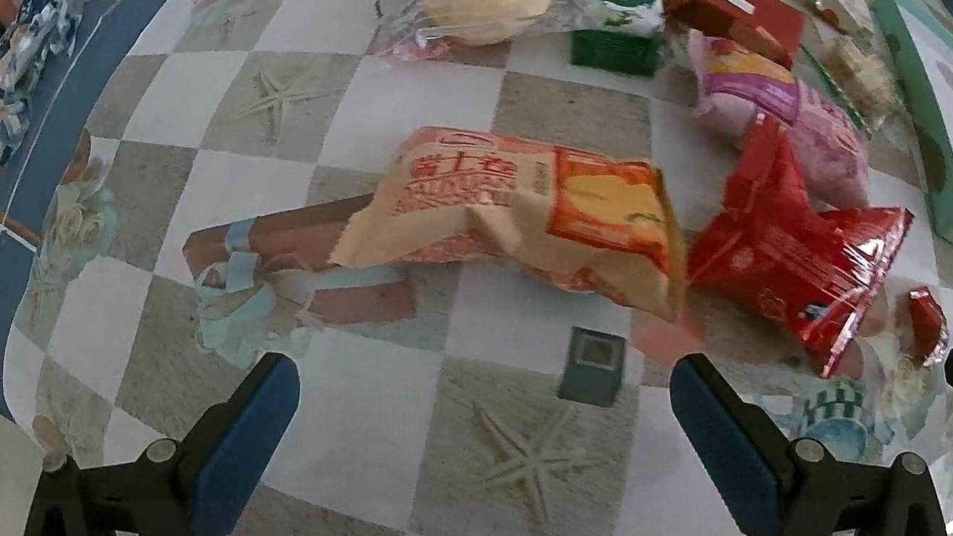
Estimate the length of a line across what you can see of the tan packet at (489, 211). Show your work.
True span ≈ 9.3 cm
Edge pixels: (375, 193), (682, 242)
Apparent span = √((682 - 375)² + (242 - 193)²) = 311 px
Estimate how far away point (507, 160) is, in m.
0.127
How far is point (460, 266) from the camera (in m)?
0.150
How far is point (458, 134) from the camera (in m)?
0.139
